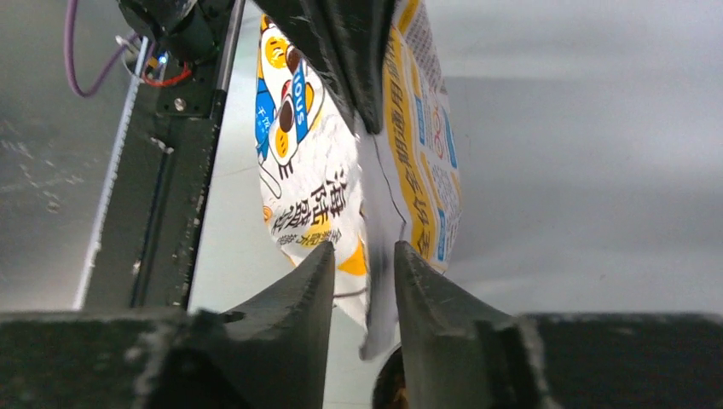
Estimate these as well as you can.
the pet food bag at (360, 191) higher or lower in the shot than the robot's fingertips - higher
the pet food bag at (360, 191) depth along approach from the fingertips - 2.6 cm
